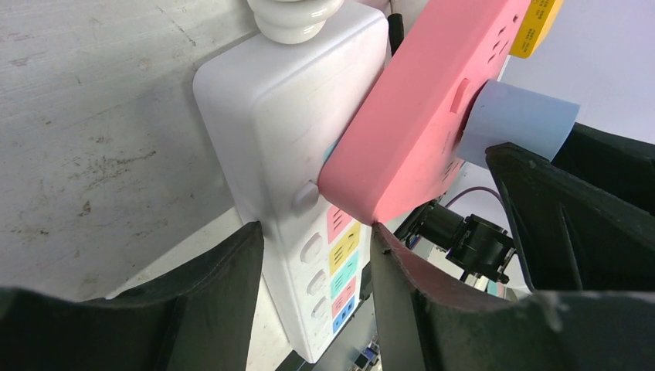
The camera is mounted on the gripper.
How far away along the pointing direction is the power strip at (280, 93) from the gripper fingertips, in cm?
0.5cm.
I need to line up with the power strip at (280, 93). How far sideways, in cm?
Left 0.9cm.
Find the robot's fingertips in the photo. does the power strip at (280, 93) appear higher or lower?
Higher.
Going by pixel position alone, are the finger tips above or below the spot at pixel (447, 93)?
Below.
